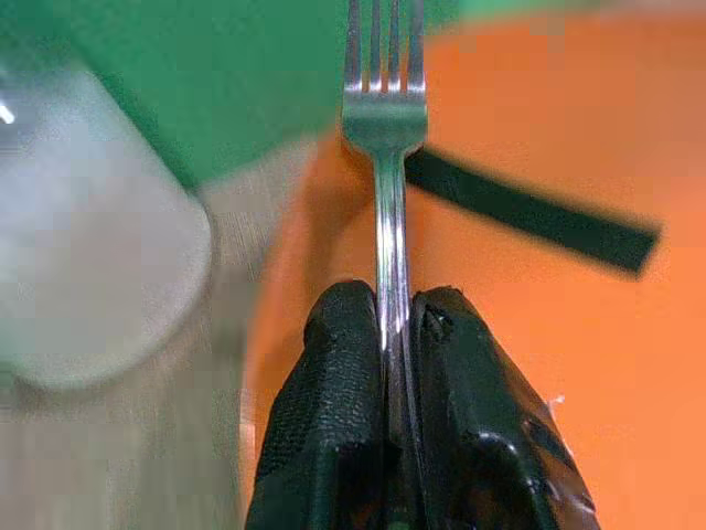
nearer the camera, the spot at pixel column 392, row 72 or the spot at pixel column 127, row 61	The spot at pixel column 392, row 72
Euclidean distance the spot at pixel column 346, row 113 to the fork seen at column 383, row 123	1.0 centimetres
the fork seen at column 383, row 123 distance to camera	12.0 centimetres
